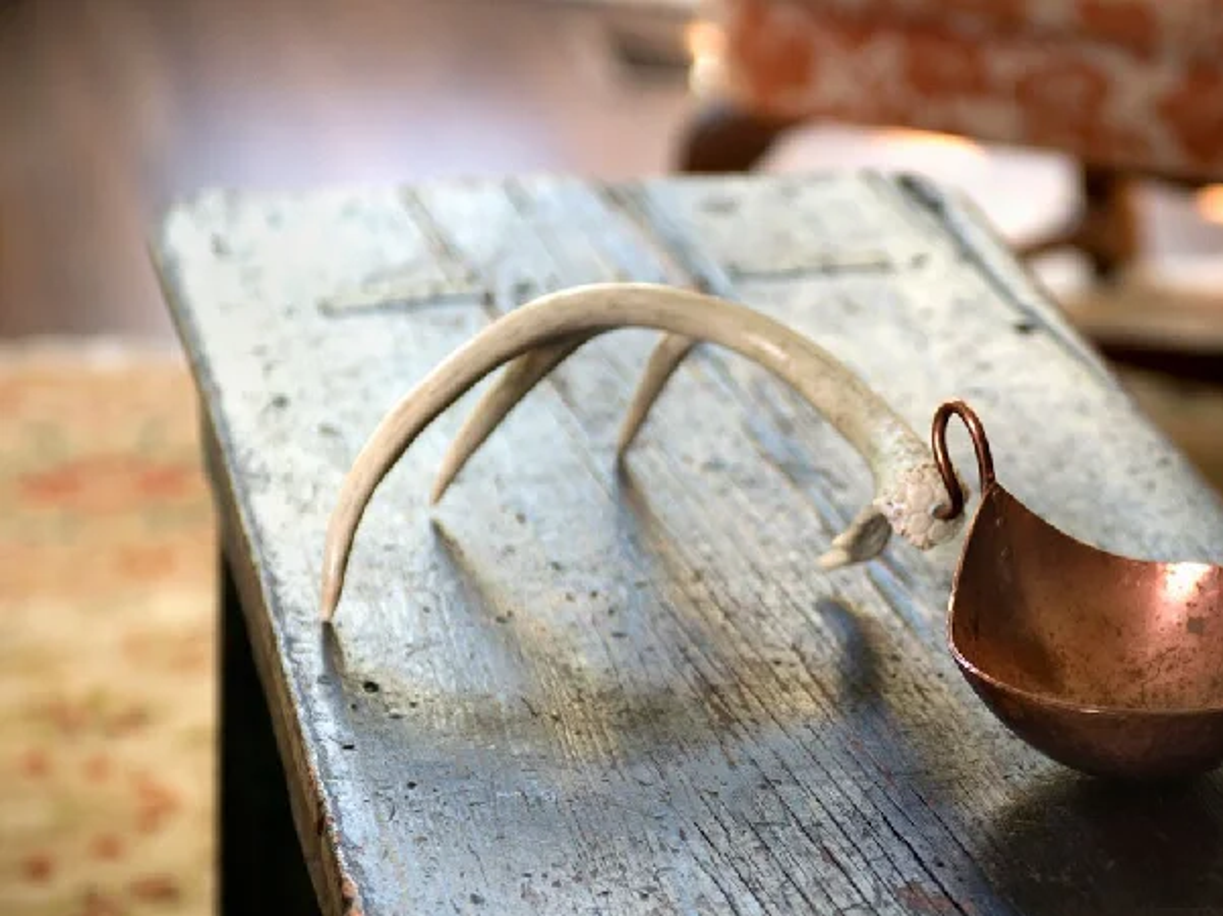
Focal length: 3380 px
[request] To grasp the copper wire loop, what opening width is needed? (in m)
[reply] Looks like 0.02 m.
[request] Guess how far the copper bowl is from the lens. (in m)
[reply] About 1.26 m from the camera.
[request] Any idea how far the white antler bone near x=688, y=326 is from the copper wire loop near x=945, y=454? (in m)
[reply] About 0.14 m.
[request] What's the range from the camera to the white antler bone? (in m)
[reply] It's 1.33 m away.
